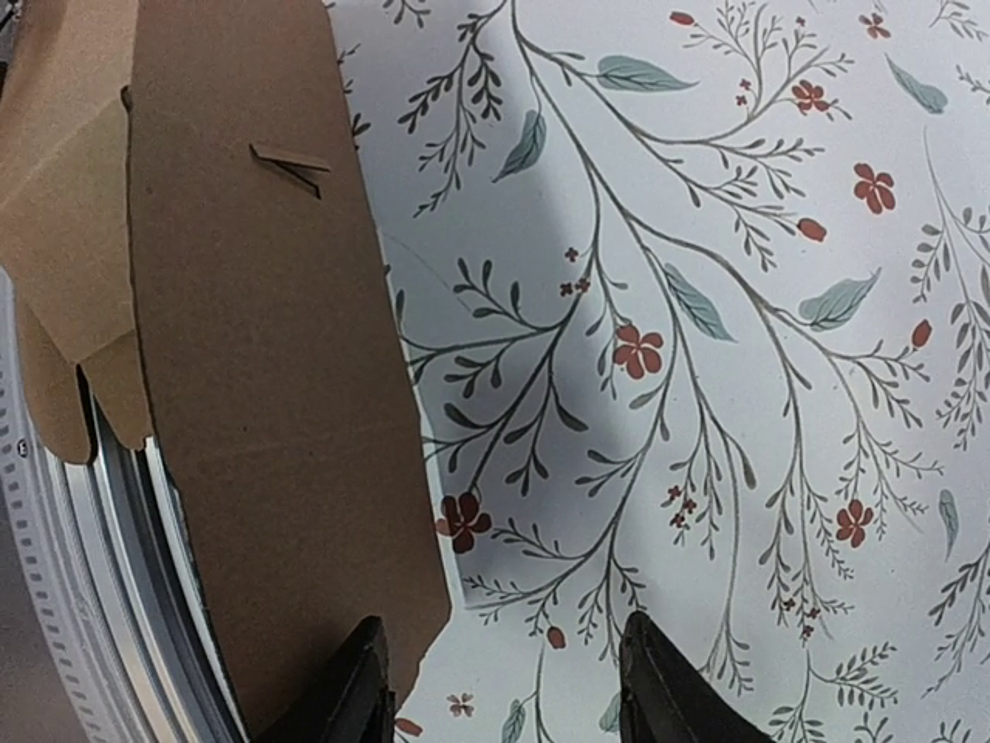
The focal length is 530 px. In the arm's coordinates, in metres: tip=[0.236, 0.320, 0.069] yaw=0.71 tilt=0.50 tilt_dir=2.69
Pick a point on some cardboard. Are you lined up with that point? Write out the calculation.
Cardboard: pixel (197, 138)
Where the gripper would land: (545, 548)
Error right in the image ≈ -0.047 m
Error up in the image ≈ 0.094 m
Image right, in the arm's axes = (cos(yaw), sin(yaw)) = (cos(0.71), sin(0.71)) = (0.758, 0.652)
Image up, in the arm's axes = (-sin(yaw), cos(yaw)) = (-0.652, 0.758)
Move = error right · image right + error up · image up = -0.047 · (0.758, 0.652) + 0.094 · (-0.652, 0.758) = (-0.097, 0.041) m
Target = tip + move = (0.236, 0.320) + (-0.097, 0.041) = (0.139, 0.361) m
Distance to move = √((-0.097)² + 0.041²) = 0.105 m
Lined up (within 0.02 m)? 0.105 ≥ 0.02, so no
